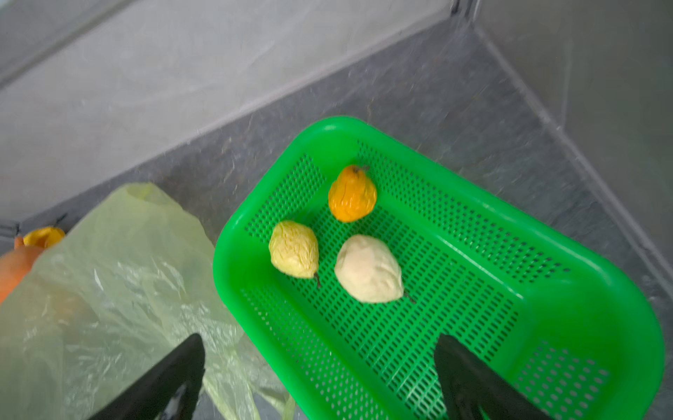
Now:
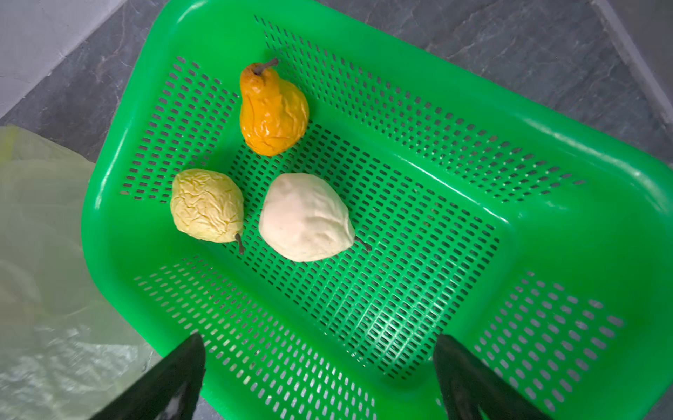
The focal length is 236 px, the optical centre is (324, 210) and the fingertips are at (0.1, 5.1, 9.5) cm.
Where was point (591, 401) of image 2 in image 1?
out of view
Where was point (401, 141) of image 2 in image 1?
[442, 227]
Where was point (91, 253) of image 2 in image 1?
[217, 265]
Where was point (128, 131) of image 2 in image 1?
[264, 191]
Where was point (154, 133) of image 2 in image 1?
[275, 194]
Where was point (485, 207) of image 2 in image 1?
[506, 285]
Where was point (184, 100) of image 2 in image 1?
[297, 177]
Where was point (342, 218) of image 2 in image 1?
[398, 273]
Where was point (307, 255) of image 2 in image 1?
[370, 296]
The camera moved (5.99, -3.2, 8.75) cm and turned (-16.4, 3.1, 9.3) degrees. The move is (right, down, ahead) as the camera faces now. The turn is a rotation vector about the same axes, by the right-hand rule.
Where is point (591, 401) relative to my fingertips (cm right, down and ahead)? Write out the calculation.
Same point in image 1: out of view, so can't triangulate
Estimated depth ≈ 13.3 cm
Right of the camera ≈ 15.1 cm
Down from the camera ≈ 10.1 cm
From the fingertips = (right, down, depth) − fingertips = (15.1, 10.1, 13.3) − (0.1, 5.1, 9.5) = (15.0, 5.0, 3.8) cm
Would the fingertips close on that exact spot? no
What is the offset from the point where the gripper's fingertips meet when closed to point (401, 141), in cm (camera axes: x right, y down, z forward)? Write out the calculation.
Same point in image 1: (442, 227)
Lens distortion: small
With the camera's turn undone = (442, 227) rotated by (16.4, -3.1, -9.3) degrees = (426, 141)
Disparity in x = 426 − 401 = 25 px
Pixels from centre = 426 − 324 = 102 px
Depth = (focal length × move right − pixels from centre × move ahead) / disparity = (236 × 5.99 − 102 × 8.75) / 25 = (1413.64 − 892.5) / 25 = 521.14 / 25 = 20.8 cm
Right of the camera ≈ 6.8 cm
Down from the camera ≈ -5.6 cm
From the fingertips = (right, down, depth) − fingertips = (6.8, -5.6, 20.8) − (0.1, 5.1, 9.5) = (6.7, -10.7, 11.3) cm
Would the fingertips close on that exact spot? no
